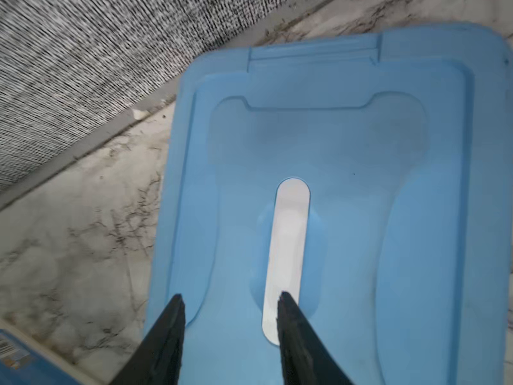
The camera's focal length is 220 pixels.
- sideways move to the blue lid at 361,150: 9.8cm right
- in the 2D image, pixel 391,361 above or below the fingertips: below
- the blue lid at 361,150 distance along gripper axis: 8.5cm
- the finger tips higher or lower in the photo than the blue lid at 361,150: lower
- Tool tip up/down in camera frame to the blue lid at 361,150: up
